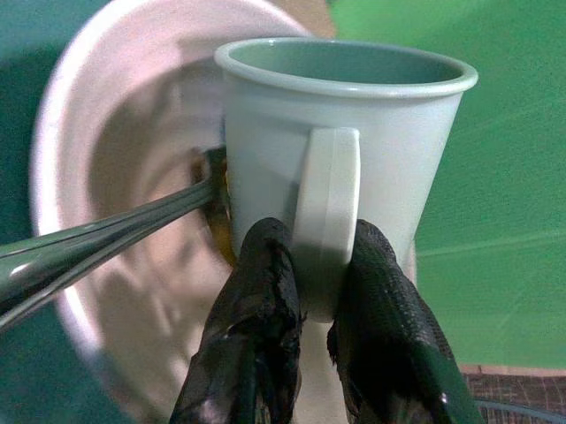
1. Work out how far point <233, 150> is from the metal utensil handle located at <106, 234>. Answer in a sentence.
A straight line from point <233, 150> to the metal utensil handle located at <106, 234> would be 47 millimetres long.
2. please estimate depth for the metal utensil handle located at <106, 234>
Answer in a sentence.
Looking through the camera, the metal utensil handle located at <106, 234> is about 86 millimetres away.
3. For my depth test, please say which of point <278, 161> and point <183, 35> is the farther object. Answer in a sentence.
Of point <278, 161> and point <183, 35>, the more distant from the viewpoint is point <183, 35>.
4. Please tell me whether point <328, 321> or point <140, 114> is farther from the camera. Answer in a sentence.
Comparing how far point <328, 321> and point <140, 114> are from the camera, the farther is point <140, 114>.
5. Depth-wise, point <314, 158> or point <240, 148>: which comes first? Answer in a sentence.
In this photo, of point <314, 158> and point <240, 148>, the one closer to the camera is point <314, 158>.
6. Checking: how far is point <278, 161> from point <140, 114>? Answer in a sentence.
Measured point to point, point <278, 161> and point <140, 114> are 59 millimetres apart.
